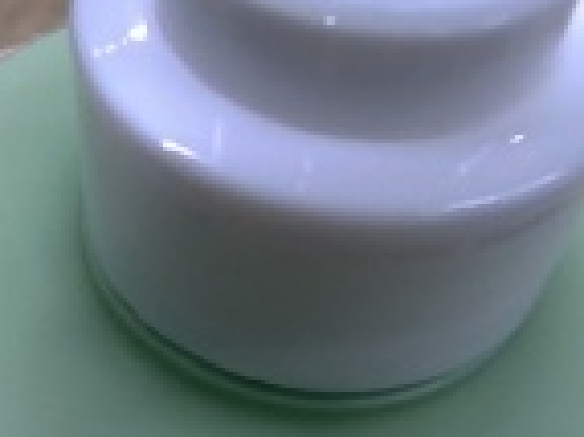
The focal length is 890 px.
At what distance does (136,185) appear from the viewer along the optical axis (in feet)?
0.17

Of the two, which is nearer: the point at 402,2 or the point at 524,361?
the point at 402,2

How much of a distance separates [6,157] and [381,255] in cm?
3.9

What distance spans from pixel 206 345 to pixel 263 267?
0.01 metres

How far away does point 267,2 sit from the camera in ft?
0.16

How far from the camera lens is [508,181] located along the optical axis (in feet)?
0.17

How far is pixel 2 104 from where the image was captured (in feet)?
0.26

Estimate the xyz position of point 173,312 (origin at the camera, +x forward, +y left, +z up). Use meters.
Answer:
(0.060, 0.008, -0.006)

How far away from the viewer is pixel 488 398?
6.6 cm

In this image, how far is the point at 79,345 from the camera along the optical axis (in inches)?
2.53

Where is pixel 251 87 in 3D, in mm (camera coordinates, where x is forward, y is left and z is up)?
(50, 2, 7)

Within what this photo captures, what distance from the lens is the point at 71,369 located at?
63 mm

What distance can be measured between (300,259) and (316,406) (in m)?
0.02

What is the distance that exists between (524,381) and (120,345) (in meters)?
0.03

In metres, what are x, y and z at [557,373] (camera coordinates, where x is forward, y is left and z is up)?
(0.068, -0.020, -0.012)

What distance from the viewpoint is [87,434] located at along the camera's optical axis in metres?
0.06

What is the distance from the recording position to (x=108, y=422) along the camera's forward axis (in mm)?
61

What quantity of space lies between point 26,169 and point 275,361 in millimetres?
29

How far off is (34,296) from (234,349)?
1.8cm
